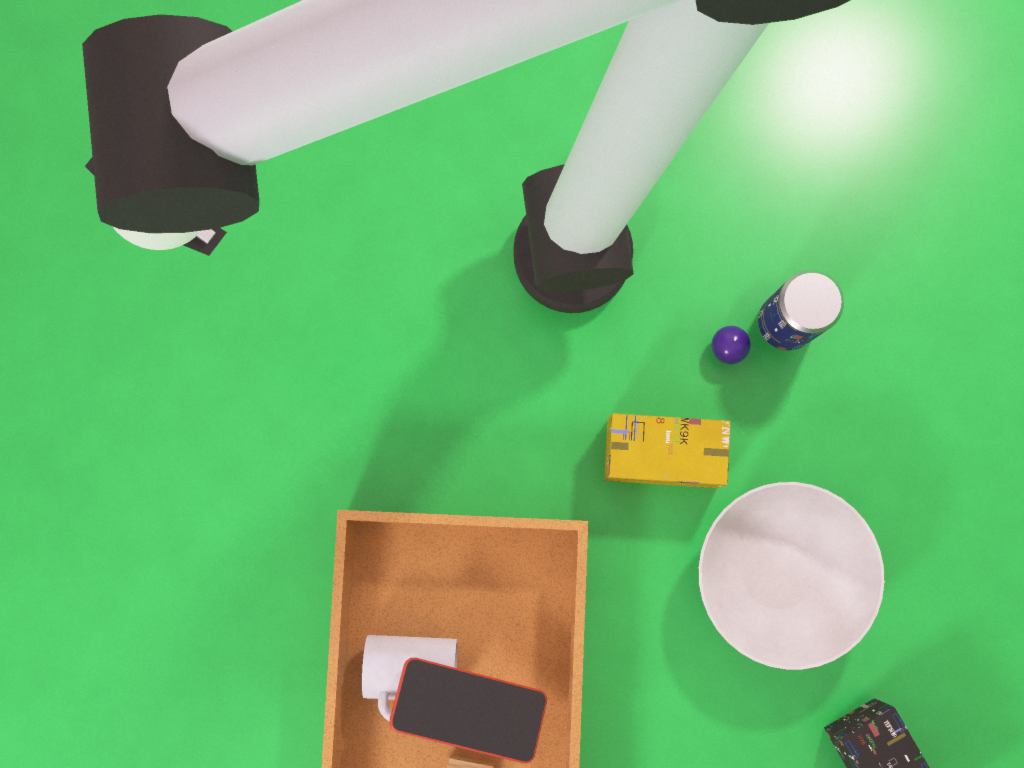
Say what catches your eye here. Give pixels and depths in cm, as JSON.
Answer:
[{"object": "can", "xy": [801, 310], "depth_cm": 126.3}, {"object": "phone", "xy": [468, 710], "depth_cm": 125.9}]

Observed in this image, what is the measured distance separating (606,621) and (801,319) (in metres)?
0.385

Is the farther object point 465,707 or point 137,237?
point 465,707

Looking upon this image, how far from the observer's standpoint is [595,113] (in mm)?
929

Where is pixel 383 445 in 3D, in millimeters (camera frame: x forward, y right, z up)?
(1369, -142, -68)

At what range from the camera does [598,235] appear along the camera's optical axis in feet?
3.779

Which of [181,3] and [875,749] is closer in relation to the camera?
[875,749]

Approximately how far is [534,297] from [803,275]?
29.4 cm

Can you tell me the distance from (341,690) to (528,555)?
244 mm

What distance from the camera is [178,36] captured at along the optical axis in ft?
2.473

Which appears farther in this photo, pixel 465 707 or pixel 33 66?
pixel 33 66

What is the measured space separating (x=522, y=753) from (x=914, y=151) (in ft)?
2.609

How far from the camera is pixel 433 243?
55.01 inches

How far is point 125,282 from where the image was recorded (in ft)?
4.569

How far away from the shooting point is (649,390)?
1376mm

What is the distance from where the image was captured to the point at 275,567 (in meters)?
1.352

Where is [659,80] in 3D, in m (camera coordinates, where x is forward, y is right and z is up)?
(0.791, 0.094, 0.194)

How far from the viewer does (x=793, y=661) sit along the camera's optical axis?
1287 millimetres
